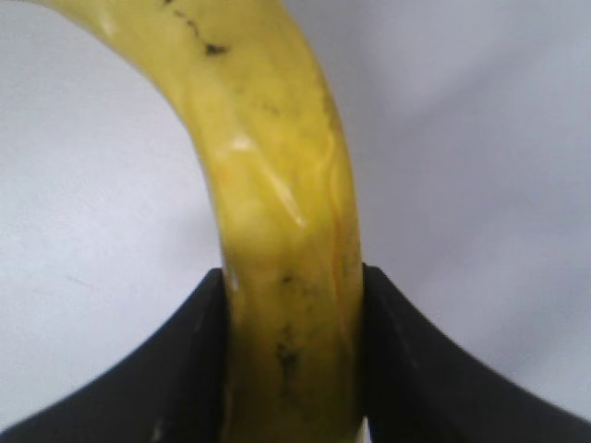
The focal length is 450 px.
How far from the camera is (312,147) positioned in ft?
0.286

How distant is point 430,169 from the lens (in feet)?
0.516

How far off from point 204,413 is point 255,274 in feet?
0.090

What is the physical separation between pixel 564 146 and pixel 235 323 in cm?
13.0

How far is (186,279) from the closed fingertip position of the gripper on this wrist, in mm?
58

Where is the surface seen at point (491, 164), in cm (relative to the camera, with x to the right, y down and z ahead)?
(6.7, -1.4, 15.8)

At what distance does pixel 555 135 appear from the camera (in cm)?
15.6

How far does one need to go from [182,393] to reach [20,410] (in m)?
0.146

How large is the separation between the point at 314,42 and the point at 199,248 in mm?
80

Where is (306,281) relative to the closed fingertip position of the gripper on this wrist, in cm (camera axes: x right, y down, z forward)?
(0.3, -1.0, -3.3)

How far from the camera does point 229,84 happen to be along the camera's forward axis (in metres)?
0.084

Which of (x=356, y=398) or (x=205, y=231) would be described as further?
(x=205, y=231)

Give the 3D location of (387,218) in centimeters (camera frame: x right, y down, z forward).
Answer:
(3.2, 0.5, 16.1)

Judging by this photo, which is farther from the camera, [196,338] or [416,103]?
[416,103]

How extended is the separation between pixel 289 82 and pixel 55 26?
0.321ft

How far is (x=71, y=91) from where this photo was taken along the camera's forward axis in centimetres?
14.7

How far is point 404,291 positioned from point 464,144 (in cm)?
5.7

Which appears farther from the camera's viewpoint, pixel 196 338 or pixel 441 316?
pixel 441 316

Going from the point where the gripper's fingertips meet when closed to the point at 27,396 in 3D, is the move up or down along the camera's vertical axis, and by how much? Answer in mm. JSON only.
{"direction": "down", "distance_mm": 47}

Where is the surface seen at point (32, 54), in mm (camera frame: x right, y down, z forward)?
(-83, -47, 144)

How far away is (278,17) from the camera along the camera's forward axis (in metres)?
0.089

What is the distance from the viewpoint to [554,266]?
0.551 ft

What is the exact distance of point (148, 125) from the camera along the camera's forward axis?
5.91 inches

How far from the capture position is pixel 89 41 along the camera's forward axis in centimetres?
14.3

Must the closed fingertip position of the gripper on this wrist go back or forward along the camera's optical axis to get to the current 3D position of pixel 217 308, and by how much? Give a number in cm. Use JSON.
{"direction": "back", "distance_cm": 2.5}
